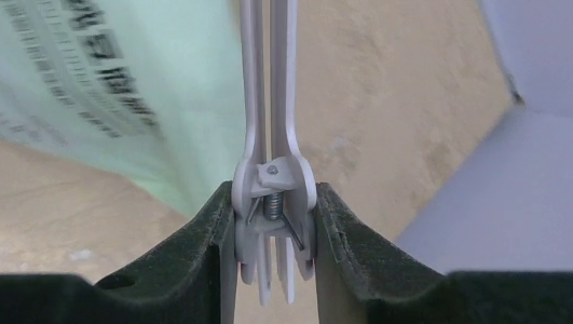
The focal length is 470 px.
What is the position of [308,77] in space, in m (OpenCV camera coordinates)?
(0.020, -0.081, 0.445)

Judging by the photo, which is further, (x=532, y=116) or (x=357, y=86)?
(x=532, y=116)

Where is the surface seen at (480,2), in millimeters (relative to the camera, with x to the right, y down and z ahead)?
(234, -192, 558)

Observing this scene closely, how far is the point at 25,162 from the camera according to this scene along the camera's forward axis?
0.332m

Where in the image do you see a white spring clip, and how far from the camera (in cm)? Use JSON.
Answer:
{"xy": [282, 69], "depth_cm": 13.6}

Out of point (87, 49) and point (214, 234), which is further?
point (87, 49)

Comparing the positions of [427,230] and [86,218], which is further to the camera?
[427,230]

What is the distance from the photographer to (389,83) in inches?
19.75

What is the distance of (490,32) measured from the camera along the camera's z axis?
0.578 metres

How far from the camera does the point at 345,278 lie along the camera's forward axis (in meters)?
0.076

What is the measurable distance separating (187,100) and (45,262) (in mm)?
251

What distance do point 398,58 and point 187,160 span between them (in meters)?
0.372

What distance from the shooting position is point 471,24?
55.2cm

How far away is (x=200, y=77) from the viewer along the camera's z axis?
0.572 feet

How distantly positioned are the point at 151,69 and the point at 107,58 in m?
0.015

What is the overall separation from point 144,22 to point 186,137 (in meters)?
0.045

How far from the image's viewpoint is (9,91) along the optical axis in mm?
187

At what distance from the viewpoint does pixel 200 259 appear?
0.084 meters
